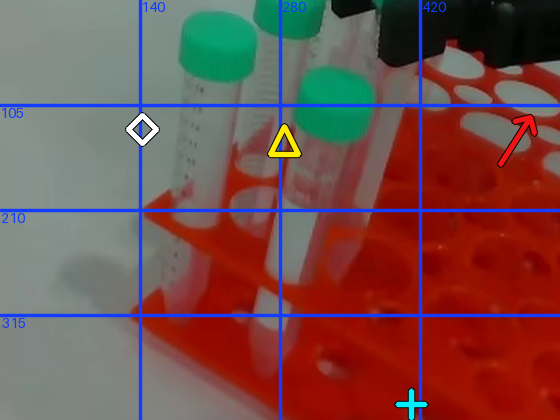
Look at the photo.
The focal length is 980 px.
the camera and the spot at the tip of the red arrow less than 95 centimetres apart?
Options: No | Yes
Yes
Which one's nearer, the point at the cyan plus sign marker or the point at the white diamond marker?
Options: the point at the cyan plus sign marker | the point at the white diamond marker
the point at the cyan plus sign marker
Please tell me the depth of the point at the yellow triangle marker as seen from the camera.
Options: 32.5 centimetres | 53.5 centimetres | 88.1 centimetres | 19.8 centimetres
32.5 centimetres
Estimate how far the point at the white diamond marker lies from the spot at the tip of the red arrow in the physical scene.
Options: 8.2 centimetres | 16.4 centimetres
16.4 centimetres
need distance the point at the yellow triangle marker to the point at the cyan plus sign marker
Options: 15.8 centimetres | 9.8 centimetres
9.8 centimetres
